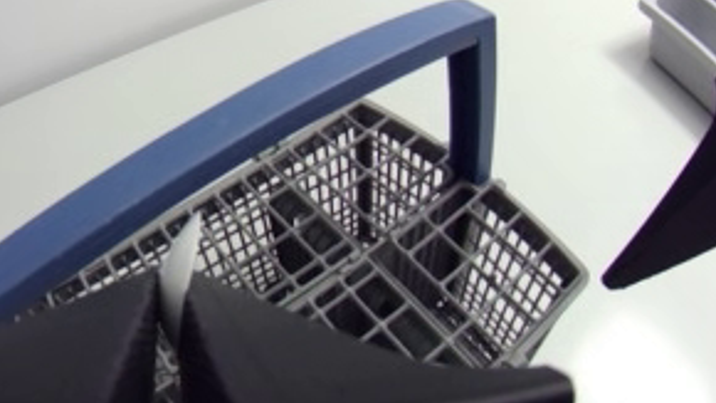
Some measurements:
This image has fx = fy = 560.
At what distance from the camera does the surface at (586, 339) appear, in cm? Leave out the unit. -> 32.4
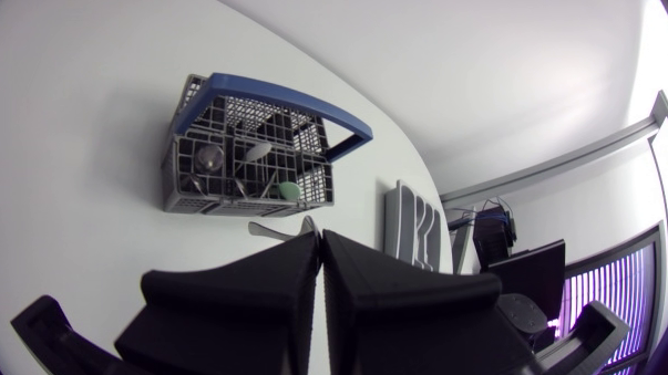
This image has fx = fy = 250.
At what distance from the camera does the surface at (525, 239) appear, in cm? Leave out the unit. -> 165.7
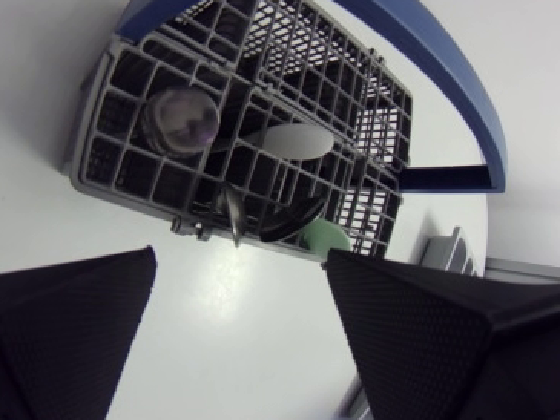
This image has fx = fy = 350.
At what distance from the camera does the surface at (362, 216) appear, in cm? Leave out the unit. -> 23.0
